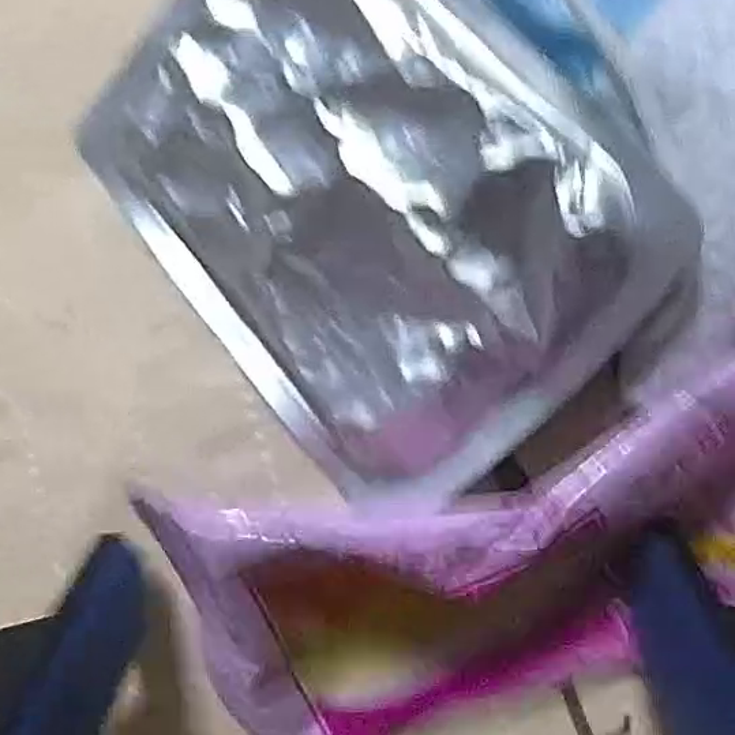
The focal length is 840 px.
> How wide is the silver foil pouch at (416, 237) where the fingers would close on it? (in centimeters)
6.5 centimeters.
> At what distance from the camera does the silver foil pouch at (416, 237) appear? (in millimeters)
114 millimeters.
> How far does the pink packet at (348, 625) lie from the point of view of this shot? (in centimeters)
11.4 centimeters.
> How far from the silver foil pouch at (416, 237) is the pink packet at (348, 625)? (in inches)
2.2 inches.
